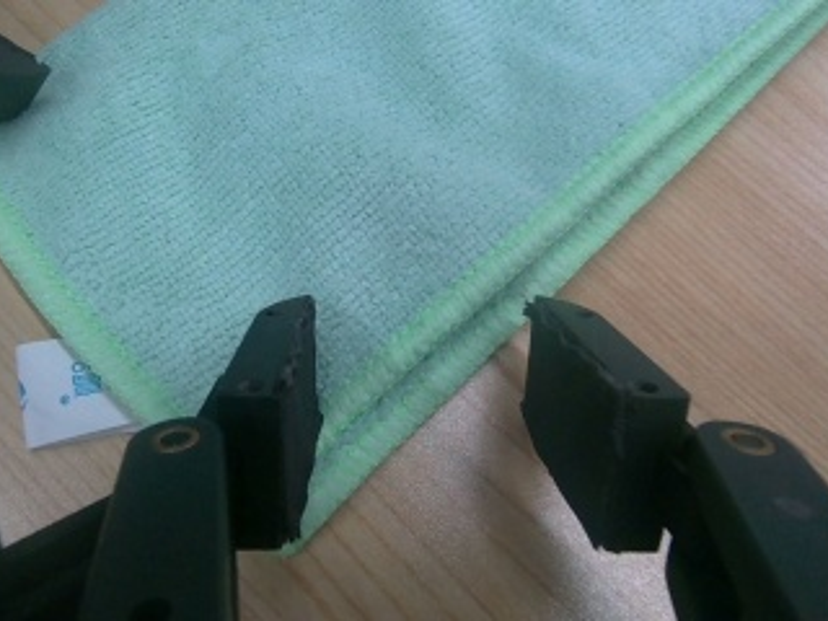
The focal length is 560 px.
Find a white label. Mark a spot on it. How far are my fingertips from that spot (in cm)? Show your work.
Where the fingertips would meet: at (418, 342), depth ≈ 11.2 cm
White label: at (60, 392), depth ≈ 11.2 cm
Forward = object depth − fingertip depth = 11.2 − 11.2 = 0.0 cm
Right of the fingertips ≈ -7.2 cm
Down from the fingertips ≈ 1.0 cm
Total distance = √(forward² + right² + down²) = √(0.0² + (-7.2)² + 1.0²) = 7.3 cm
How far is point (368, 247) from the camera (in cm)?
10.4
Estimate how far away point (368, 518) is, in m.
0.104
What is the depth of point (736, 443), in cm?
6.4
